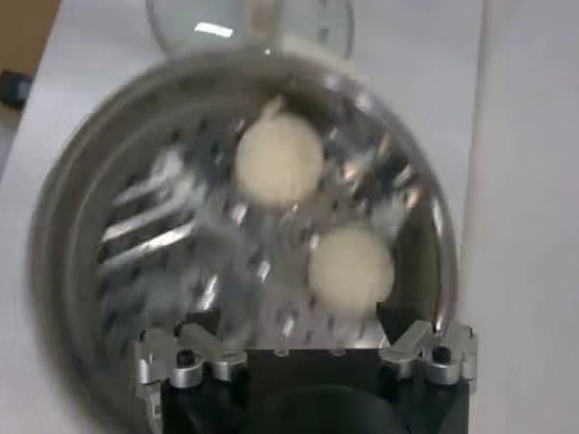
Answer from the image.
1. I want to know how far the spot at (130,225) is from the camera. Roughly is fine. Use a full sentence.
Relative to the camera, the spot at (130,225) sits at a depth of 30 cm.
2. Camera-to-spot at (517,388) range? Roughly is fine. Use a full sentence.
Along the camera's viewing axis, the spot at (517,388) is 52 cm out.
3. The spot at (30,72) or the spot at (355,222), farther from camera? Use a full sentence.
Between the spot at (30,72) and the spot at (355,222), the greater distance from the camera belongs to the spot at (30,72).
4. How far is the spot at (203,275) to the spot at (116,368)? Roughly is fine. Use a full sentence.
The distance from the spot at (203,275) to the spot at (116,368) is 9 cm.
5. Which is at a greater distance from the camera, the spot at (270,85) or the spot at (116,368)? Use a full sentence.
Of the two, the spot at (270,85) and the spot at (116,368), the farther is the spot at (270,85).
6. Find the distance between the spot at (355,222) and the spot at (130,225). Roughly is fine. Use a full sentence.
Going straight from the spot at (355,222) to the spot at (130,225) covers 19 cm.
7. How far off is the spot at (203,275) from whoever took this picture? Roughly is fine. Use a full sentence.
The estimated depth of the spot at (203,275) from the camera is 31 cm.
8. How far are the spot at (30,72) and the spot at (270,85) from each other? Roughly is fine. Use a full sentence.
The real-world distance between the spot at (30,72) and the spot at (270,85) is approximately 109 cm.
